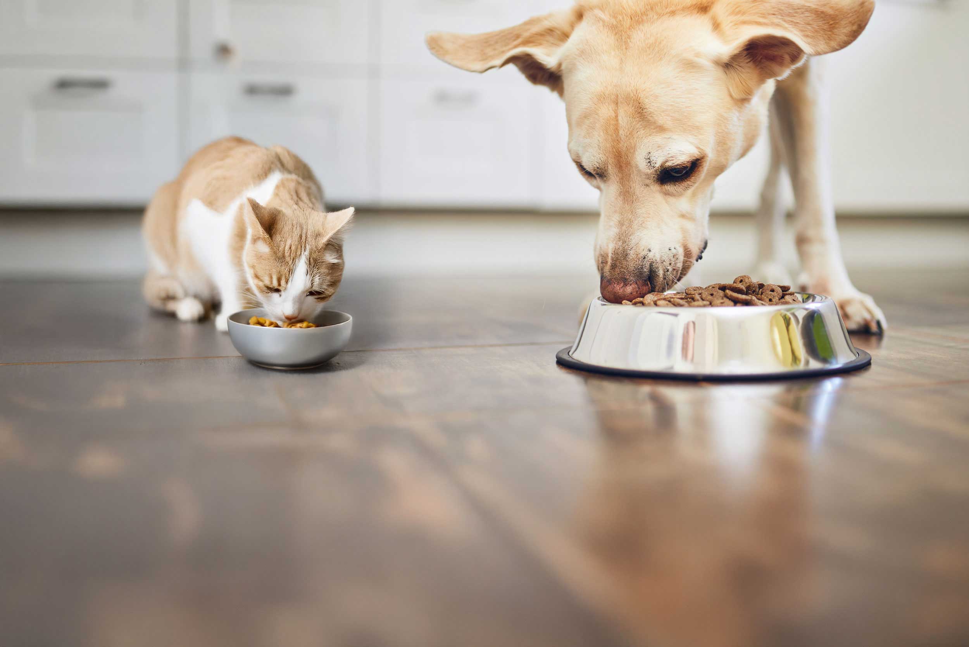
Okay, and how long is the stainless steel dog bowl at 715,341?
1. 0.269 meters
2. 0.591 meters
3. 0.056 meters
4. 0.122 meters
1
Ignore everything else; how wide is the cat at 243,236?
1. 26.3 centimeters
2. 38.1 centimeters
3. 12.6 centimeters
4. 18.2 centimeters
4
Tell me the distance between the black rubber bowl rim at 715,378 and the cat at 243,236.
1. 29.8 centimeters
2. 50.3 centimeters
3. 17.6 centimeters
2
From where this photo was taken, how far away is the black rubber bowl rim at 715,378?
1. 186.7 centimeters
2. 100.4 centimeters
2
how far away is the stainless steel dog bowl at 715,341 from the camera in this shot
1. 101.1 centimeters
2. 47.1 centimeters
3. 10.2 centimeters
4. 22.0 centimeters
1
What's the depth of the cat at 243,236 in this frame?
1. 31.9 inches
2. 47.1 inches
2
